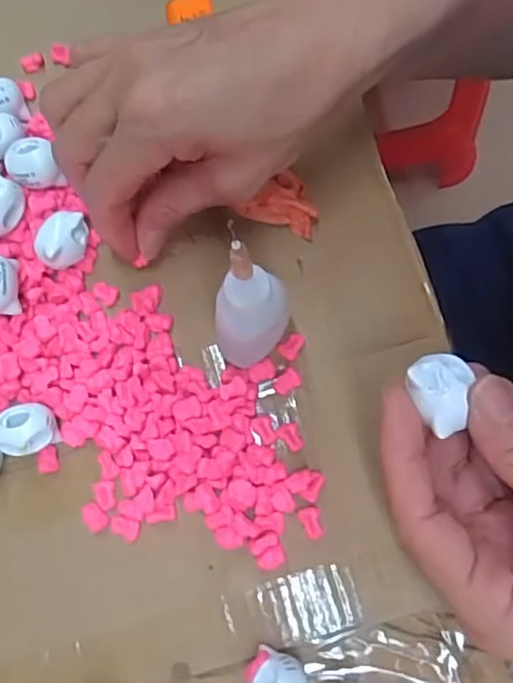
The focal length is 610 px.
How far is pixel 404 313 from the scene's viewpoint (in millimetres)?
267

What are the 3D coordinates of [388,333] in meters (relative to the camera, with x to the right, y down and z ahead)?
(0.056, -0.003, 0.266)

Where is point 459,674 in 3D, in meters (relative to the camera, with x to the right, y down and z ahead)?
(0.074, 0.123, 0.228)

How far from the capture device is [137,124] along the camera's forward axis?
20.8 centimetres

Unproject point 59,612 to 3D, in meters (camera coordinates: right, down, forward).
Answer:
(-0.079, 0.109, 0.239)

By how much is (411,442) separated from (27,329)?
0.548 feet

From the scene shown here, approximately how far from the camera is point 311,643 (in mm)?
231

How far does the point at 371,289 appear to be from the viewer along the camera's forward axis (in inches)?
10.67

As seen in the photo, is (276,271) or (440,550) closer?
(440,550)

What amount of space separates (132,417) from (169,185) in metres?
0.096

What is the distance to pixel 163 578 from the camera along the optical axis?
9.44 inches

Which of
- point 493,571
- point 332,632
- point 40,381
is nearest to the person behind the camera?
point 493,571

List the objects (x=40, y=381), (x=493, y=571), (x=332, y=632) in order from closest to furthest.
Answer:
(x=493, y=571), (x=332, y=632), (x=40, y=381)

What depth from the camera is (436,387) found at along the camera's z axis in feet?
0.665

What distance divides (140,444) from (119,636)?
0.075 meters

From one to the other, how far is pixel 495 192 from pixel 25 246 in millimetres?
937

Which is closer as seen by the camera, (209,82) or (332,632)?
(209,82)

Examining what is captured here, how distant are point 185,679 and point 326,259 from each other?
0.181 metres

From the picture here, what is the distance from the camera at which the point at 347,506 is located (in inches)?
9.57

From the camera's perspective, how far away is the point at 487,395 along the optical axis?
19.7cm

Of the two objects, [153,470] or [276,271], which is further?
[276,271]

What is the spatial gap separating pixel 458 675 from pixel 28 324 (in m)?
0.221

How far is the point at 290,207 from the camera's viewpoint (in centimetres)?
27.2
